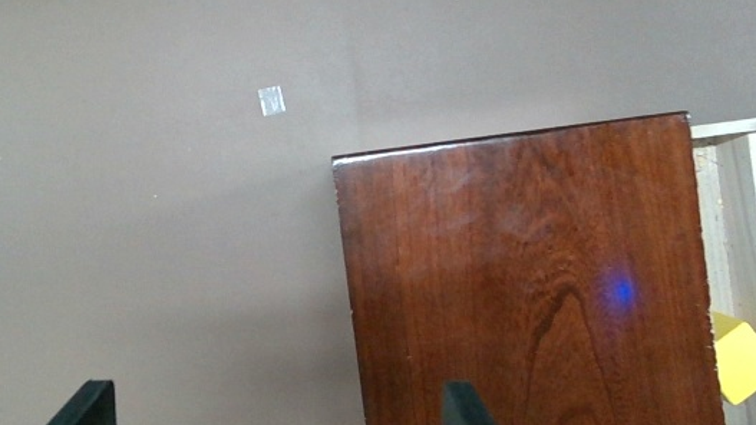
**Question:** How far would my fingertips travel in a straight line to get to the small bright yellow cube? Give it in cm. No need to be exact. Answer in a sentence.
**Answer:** Distance is 44 cm.

